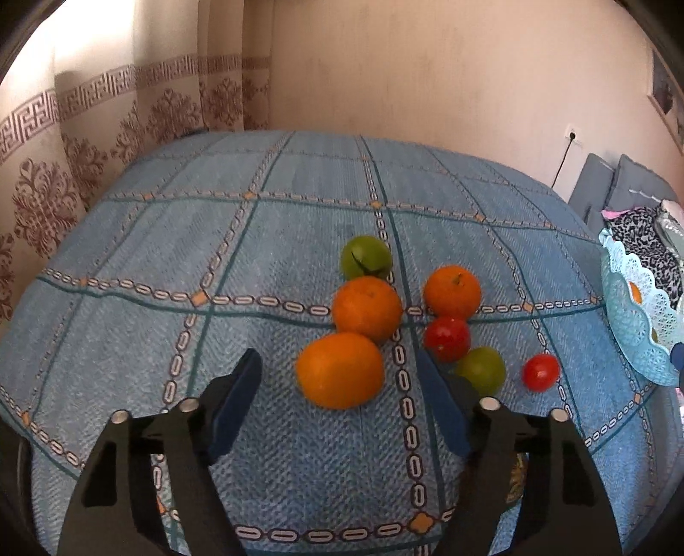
Depth of the spot at pixel (418, 137) minus depth of the spot at pixel (237, 80)?

about 0.464 m

How far is the spot at pixel (467, 290) from me, looking through this camera?

about 0.150 m

Is it the case that the spot at pixel (396, 250) lies farther from the camera than the spot at pixel (295, 403)? True or false?

true

How much distance separates the camera from the spot at pixel (145, 245)?

about 0.178 m

Camera distance of the spot at pixel (293, 113)?

about 0.932 m

Distance, the spot at pixel (396, 250) to the spot at pixel (418, 137)?

about 1.030 m

